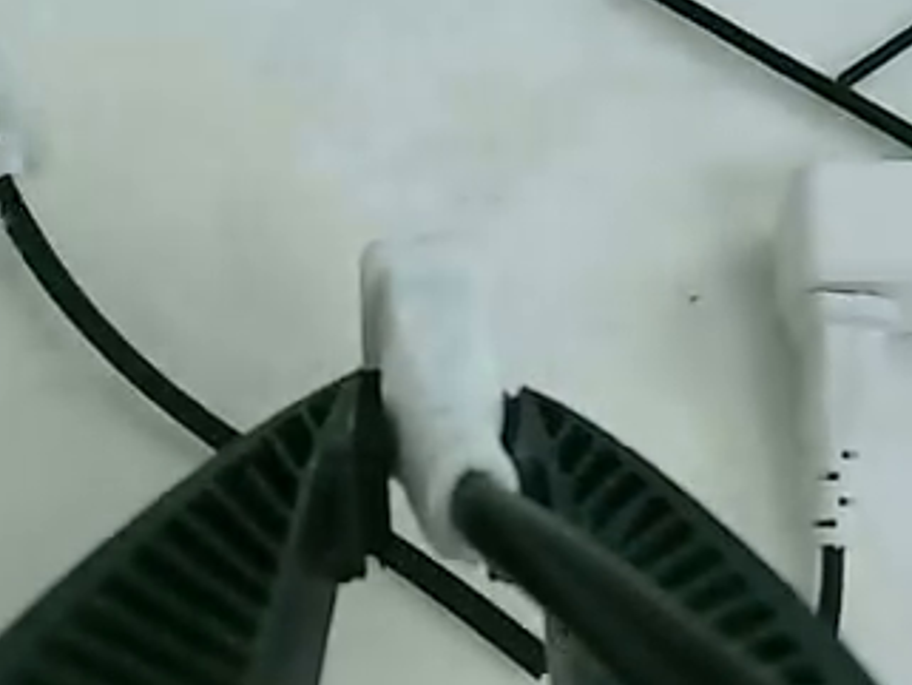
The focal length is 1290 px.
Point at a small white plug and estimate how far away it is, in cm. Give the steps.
Position in the image: (430, 331)
Opposite edges: (387, 412), (503, 385)
Size in pixels = √((503 − 387)² + (412 − 385)²) = 119 px
Physical size ≈ 1.2 cm
Depth = focal length × physical size ÷ size in pixels = 1290 × 1.2 ÷ 119 = 13.0 cm
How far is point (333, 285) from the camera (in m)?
0.237
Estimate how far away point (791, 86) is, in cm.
25.3
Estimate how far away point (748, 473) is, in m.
0.214
